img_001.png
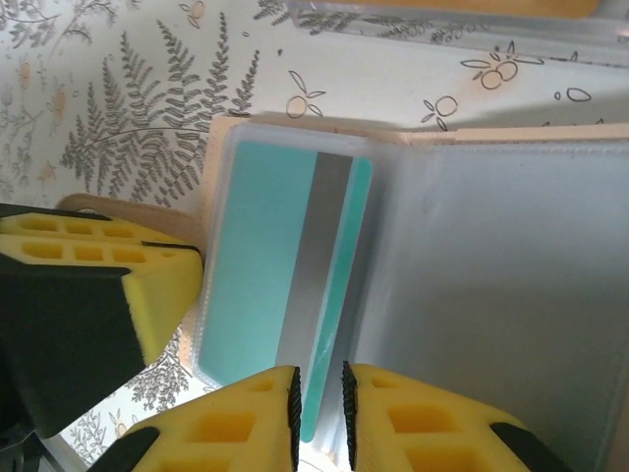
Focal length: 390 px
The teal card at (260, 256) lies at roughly 12.6 centimetres from the camera.
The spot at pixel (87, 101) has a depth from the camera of 21.2 centimetres.
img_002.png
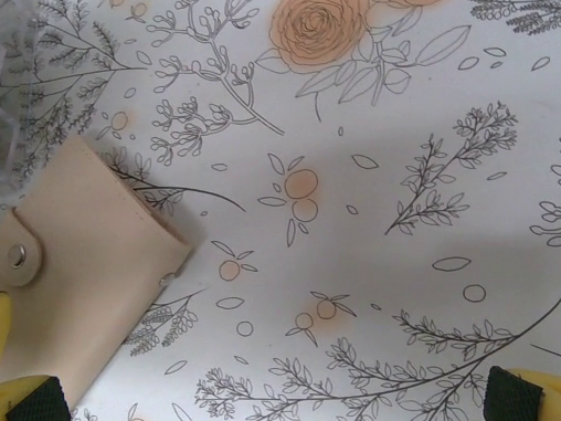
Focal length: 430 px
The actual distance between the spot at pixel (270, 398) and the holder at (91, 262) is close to 8.7 centimetres.
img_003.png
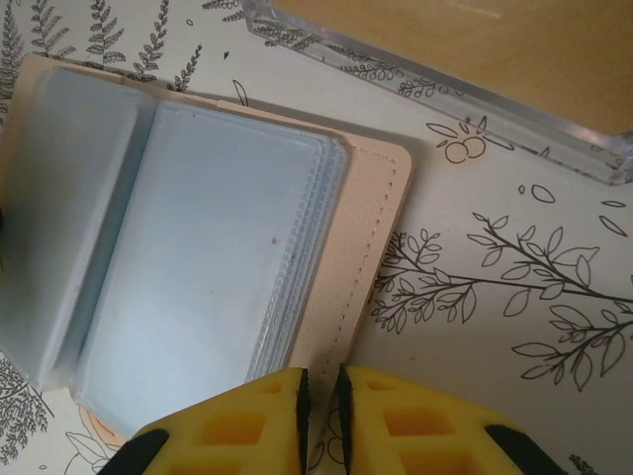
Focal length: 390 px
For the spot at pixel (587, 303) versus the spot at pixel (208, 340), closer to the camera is the spot at pixel (587, 303).
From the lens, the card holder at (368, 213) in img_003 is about 9.1 centimetres away.
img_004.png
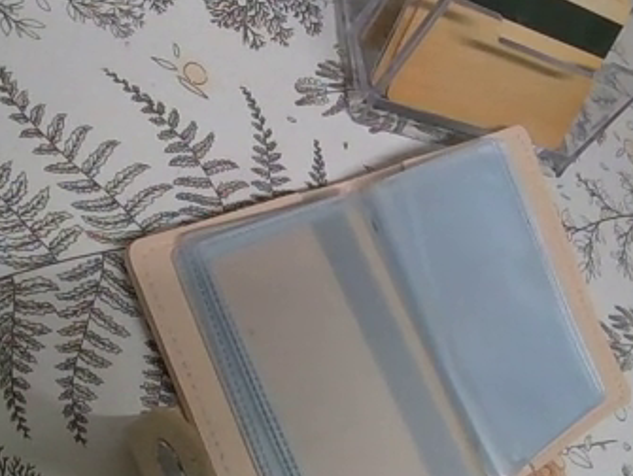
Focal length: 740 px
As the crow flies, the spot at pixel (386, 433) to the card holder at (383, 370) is 1.7 centimetres.
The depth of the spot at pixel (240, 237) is 18.8 centimetres.
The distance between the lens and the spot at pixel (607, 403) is 25.7 centimetres.
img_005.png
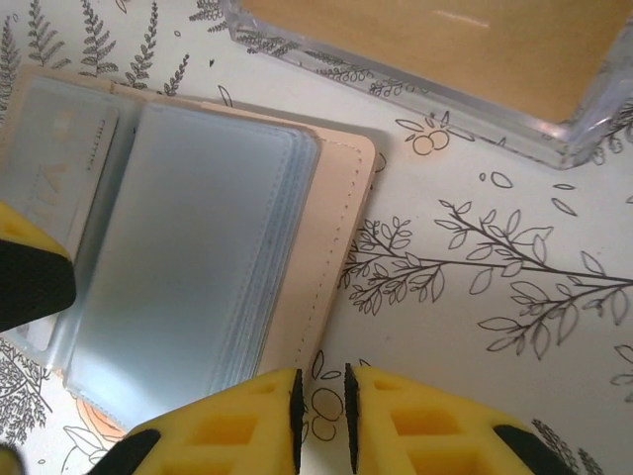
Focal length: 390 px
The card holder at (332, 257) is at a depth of 9.5 centimetres.
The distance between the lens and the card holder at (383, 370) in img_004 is 20.4 centimetres.
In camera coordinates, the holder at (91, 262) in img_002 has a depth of 16.8 centimetres.
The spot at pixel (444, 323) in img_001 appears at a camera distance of 9.3 centimetres.
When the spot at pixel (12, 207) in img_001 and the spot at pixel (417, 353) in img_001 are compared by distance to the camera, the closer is the spot at pixel (417, 353) in img_001.
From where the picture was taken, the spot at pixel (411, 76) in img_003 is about 9.3 centimetres away.
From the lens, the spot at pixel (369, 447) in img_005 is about 6.2 centimetres away.
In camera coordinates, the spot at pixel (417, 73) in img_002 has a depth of 15.4 centimetres.
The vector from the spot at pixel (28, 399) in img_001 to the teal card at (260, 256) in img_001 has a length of 7.7 centimetres.
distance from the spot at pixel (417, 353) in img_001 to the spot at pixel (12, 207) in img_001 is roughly 14.4 centimetres
